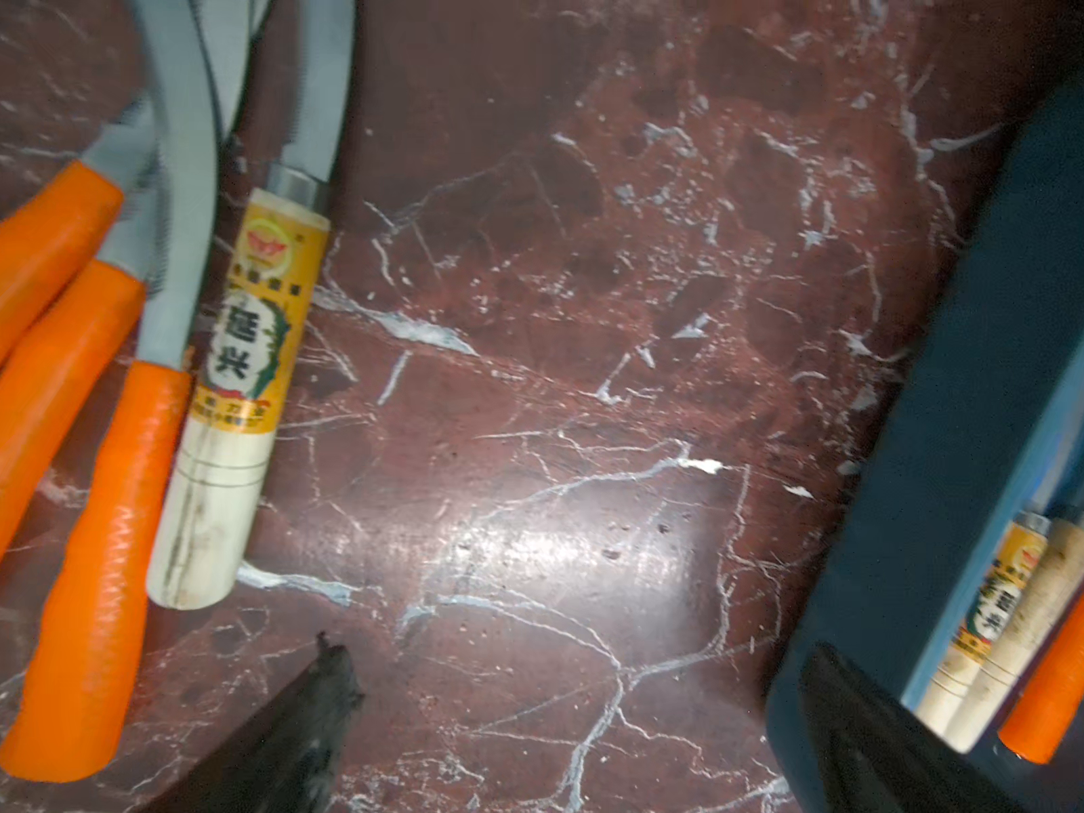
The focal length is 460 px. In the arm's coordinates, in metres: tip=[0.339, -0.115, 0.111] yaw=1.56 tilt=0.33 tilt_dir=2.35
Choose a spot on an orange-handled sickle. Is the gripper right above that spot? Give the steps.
Orange-handled sickle: at (61, 740)
Where the gripper would land: (523, 481)
Error right in the image ≈ -0.155 m
Error up in the image ≈ -0.062 m
Image right, in the arm's axes = (cos(yaw), sin(yaw)) = (cos(1.56), sin(1.56)) = (0.011, 1.000)
Image up, in the arm's axes = (-sin(yaw), cos(yaw)) = (-1.000, 0.011)
Move = error right * image right + error up * image up = -0.155 * (0.011, 1.000) + (-0.062) * (-1.000, 0.011) = (0.060, -0.156) m
Goal = tip + move = (0.339, -0.115) + (0.060, -0.156) = (0.399, -0.271) m
Distance to move = sqrt(0.060^2 + (-0.156)^2) = 0.167 m
Lined up (within 0.02 m)? 0.167 >= 0.02, so no
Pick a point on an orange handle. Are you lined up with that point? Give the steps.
Orange handle: at (85, 196)
Where the gripper would land: (523, 481)
Error right in the image ≈ -0.123 m
Error up in the image ≈ 0.097 m
Image right, in the arm's axes = (cos(yaw), sin(yaw)) = (cos(1.56), sin(1.56)) = (0.011, 1.000)
Image up, in the arm's axes = (-sin(yaw), cos(yaw)) = (-1.000, 0.011)
Move = error right * image right + error up * image up = -0.123 * (0.011, 1.000) + 0.097 * (-1.000, 0.011) = (-0.098, -0.122) m
Goal = tip + move = (0.339, -0.115) + (-0.098, -0.122) = (0.241, -0.237) m
Distance to move = sqrt((-0.098)^2 + (-0.122)^2) = 0.156 m
Lined up (within 0.02 m)? 0.156 >= 0.02, so no
